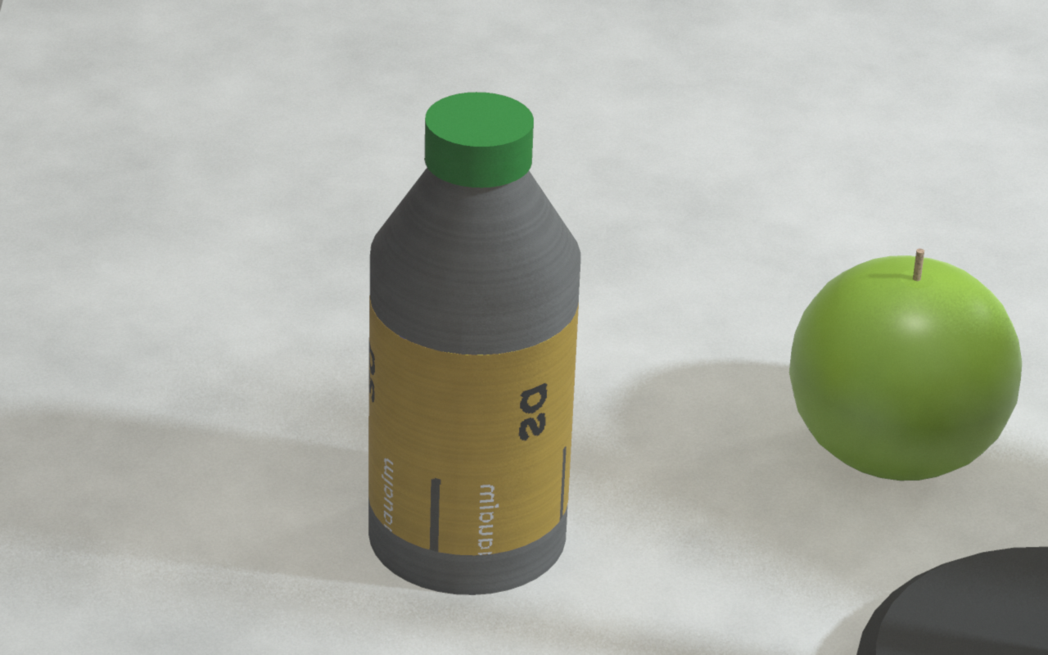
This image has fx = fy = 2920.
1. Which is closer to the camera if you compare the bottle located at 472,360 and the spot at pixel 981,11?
The bottle located at 472,360
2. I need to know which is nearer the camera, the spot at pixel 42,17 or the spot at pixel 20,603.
The spot at pixel 20,603
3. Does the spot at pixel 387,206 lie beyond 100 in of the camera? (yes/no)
No
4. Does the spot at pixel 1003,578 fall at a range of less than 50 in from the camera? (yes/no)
Yes
